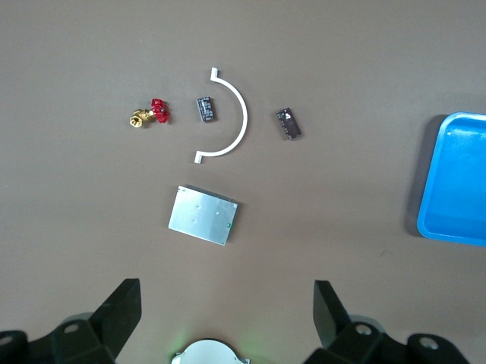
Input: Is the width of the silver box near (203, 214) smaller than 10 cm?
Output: Nope.
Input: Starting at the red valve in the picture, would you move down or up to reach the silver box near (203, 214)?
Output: Down.
